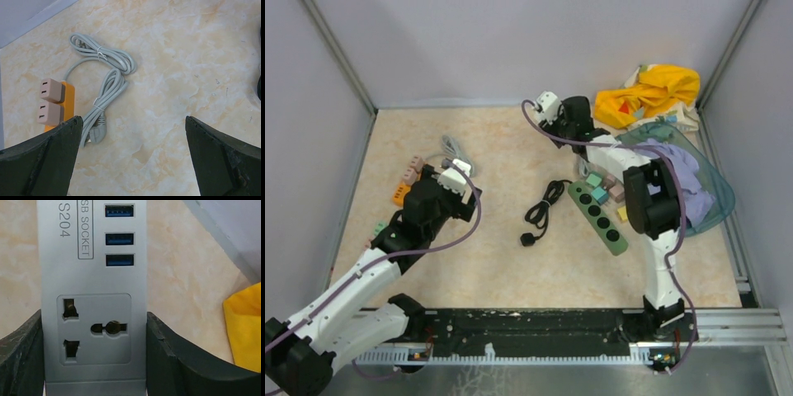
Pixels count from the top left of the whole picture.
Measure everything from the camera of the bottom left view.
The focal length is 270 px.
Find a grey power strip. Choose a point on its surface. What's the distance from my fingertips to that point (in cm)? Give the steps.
Where the fingertips would meet: pixel (99, 314), depth ≈ 14.9 cm
Grey power strip: pixel (93, 219), depth ≈ 12.0 cm
Ahead = object depth − fingertip depth = 12.0 − 14.9 = -2.9 cm
Right of the fingertips ≈ -0.2 cm
Down from the fingertips ≈ -4.6 cm
Straight-line distance = √(ahead² + right² + down²) = √((-2.9)² + (-0.2)² + (-4.6)²) = 5.4 cm
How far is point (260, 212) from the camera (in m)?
0.292
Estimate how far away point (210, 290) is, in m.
0.302
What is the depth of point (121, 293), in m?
0.123
